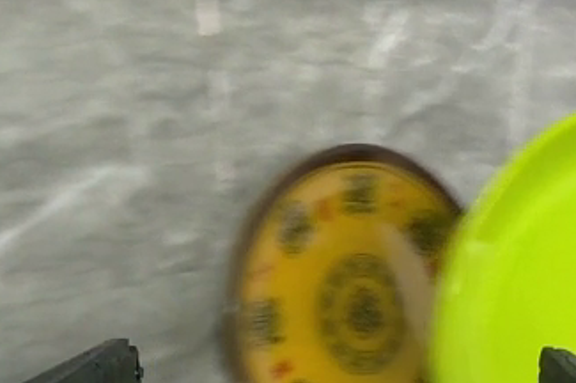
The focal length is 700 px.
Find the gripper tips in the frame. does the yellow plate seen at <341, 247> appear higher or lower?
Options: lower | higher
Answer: higher
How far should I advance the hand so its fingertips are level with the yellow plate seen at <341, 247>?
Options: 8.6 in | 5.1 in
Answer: 5.1 in
